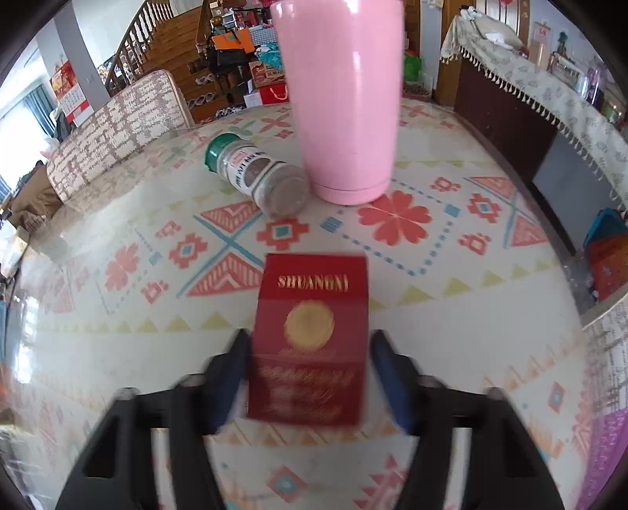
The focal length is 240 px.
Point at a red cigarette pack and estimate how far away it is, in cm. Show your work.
Location: (310, 335)
Edge pixels: (253, 335), (367, 342)
Apparent size = √((367 - 253)² + (342 - 335)²) = 114 px
Actual size ≈ 5.3 cm
Distance from the camera = focal length × actual size / apparent size = 240 × 5.3 / 114 = 11.2 cm
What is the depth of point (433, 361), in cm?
11.5
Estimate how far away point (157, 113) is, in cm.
31.4
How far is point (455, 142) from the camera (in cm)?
20.5
